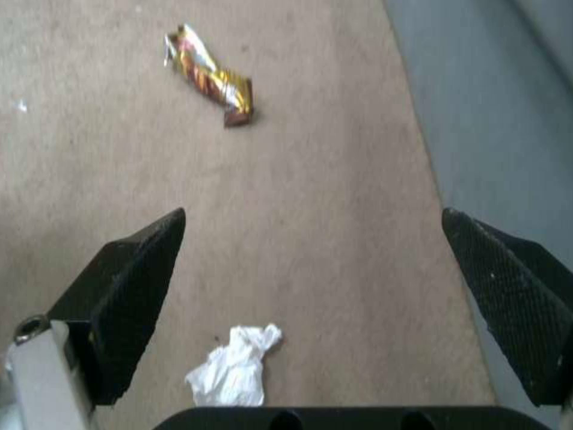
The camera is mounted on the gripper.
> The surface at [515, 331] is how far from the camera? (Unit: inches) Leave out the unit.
3.2
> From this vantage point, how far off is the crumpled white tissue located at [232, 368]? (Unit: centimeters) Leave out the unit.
25.5
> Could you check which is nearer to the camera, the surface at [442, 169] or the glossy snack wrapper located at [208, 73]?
surface at [442, 169]
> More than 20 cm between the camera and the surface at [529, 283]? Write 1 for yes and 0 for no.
0
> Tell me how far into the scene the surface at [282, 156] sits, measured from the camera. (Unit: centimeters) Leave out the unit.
39.4
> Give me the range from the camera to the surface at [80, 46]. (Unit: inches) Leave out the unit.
20.2
